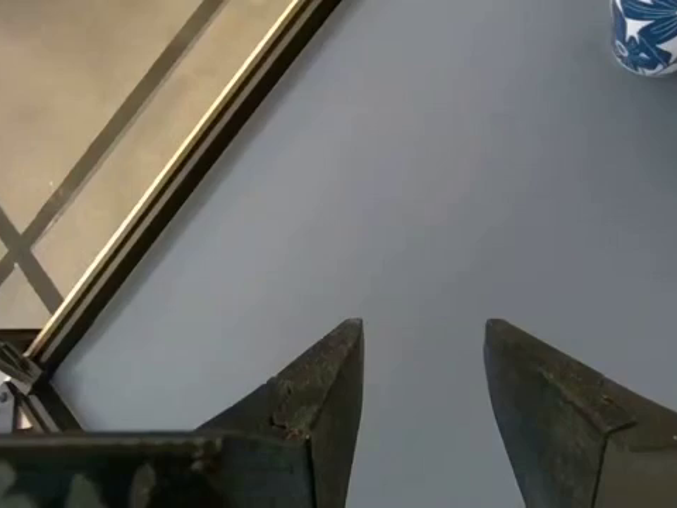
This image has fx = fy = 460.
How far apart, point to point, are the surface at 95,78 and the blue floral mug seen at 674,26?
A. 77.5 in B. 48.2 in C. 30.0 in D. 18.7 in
A
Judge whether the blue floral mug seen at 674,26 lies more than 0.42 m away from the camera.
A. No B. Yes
A
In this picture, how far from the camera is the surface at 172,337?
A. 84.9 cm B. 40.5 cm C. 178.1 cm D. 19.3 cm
B
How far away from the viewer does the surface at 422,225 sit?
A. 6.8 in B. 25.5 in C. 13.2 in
C
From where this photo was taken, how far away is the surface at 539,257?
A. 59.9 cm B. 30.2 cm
B
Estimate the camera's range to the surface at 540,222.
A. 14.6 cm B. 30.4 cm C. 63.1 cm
B
